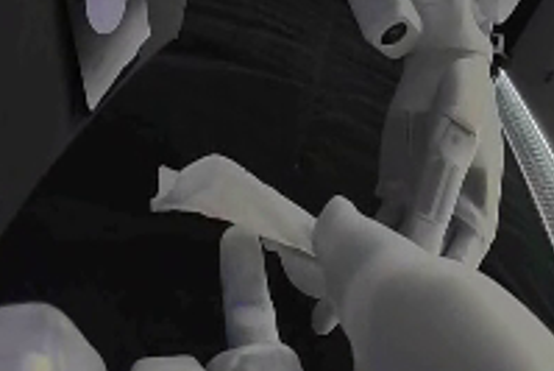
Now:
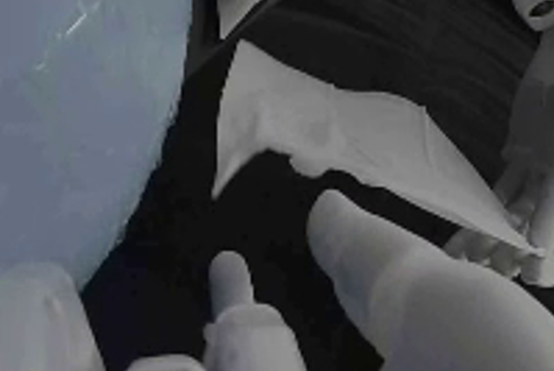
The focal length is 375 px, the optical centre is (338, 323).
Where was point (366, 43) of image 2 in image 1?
[253, 80]
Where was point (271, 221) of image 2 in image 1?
[168, 280]
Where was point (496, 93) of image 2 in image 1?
[387, 109]
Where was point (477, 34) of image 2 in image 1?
[365, 54]
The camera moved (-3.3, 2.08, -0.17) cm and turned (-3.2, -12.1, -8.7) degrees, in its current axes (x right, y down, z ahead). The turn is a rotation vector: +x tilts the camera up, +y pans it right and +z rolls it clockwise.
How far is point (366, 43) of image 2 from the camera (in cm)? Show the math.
Same point in image 1: (253, 80)
Lens distortion: too large to triangulate
Estimated depth ≈ 120.0 cm
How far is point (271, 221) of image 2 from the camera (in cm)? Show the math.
Same point in image 1: (168, 280)
Lens distortion: too large to triangulate
Estimated depth ≈ 80.5 cm
